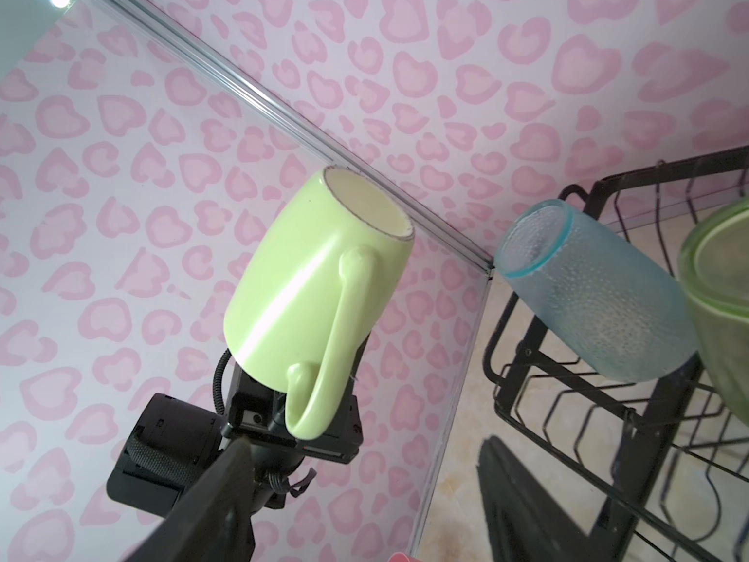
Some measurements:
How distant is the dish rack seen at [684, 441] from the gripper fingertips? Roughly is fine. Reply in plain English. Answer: The dish rack is located 435 millimeters from the end effector's fingertips.
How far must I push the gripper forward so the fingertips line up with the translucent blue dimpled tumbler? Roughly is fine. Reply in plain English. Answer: The along-axis distance from the fingertips to the translucent blue dimpled tumbler works out to 107 millimeters.
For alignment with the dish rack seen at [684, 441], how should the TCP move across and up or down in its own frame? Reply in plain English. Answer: Aligning the claw with the dish rack seen at [684, 441] in the gripper's frame takes 341 millimeters right and 214 millimeters down.
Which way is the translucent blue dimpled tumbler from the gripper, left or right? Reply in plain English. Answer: Relative to the end effector, the translucent blue dimpled tumbler falls on the right.
